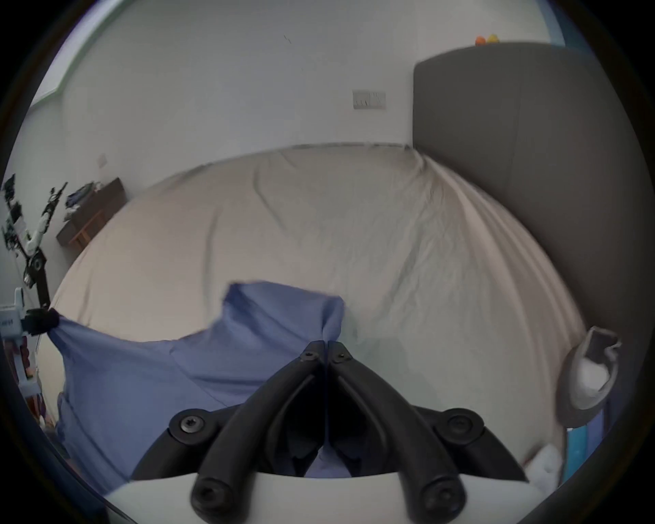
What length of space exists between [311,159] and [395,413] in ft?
2.84

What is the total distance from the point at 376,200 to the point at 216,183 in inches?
26.82

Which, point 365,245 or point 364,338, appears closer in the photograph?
point 364,338

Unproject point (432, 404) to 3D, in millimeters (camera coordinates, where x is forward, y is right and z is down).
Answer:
(145, 108, 147)

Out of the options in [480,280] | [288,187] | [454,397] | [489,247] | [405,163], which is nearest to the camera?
[454,397]

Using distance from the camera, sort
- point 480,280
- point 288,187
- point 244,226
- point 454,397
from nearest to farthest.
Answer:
point 454,397
point 480,280
point 244,226
point 288,187

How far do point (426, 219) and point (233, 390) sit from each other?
17.18 inches

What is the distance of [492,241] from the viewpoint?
297 millimetres

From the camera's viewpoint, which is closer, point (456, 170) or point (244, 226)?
point (244, 226)

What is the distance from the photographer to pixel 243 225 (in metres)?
0.41

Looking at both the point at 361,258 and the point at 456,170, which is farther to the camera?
the point at 456,170

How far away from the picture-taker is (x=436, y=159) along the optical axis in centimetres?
67.7

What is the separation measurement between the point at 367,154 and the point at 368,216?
1.785 ft

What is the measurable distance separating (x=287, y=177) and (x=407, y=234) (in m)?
0.45

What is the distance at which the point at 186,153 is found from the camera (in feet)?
2.95

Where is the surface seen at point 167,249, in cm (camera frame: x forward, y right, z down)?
(38.7, -41.1, -3.4)

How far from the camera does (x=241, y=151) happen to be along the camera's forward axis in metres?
0.96

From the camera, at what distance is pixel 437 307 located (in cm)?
22.6

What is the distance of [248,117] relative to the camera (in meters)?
0.82

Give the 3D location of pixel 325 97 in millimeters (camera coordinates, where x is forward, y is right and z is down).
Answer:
(767, -10, -855)

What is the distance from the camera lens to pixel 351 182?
0.53m

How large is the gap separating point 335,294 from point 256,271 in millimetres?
138

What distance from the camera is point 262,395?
59 mm
